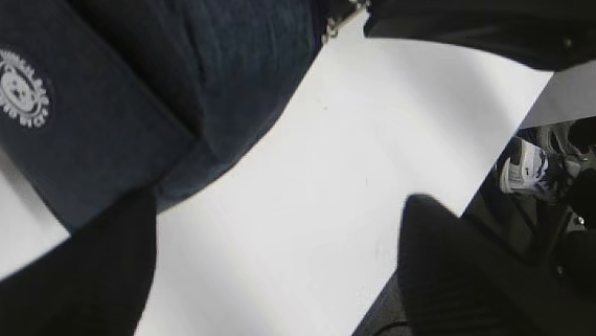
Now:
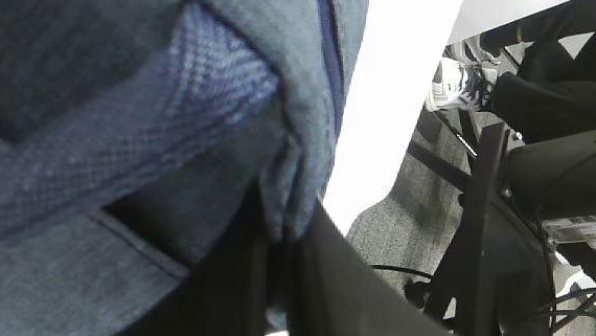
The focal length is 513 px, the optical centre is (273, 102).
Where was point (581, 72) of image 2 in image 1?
out of view
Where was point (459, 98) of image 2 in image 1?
[536, 185]
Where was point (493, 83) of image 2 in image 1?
[574, 176]
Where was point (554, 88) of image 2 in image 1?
out of view
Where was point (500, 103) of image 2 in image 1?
[579, 198]
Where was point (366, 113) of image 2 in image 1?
[435, 162]
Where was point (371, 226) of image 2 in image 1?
hidden
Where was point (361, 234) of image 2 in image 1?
hidden
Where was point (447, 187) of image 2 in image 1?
hidden
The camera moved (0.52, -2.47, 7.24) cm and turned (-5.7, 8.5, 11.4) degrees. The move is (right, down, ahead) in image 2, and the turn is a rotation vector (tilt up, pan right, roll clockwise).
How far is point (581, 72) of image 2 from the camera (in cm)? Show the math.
In image 1: out of view, so can't triangulate
Estimated depth: about 113.8 cm
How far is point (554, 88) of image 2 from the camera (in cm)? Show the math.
In image 1: out of view, so can't triangulate
Estimated depth: about 100.9 cm
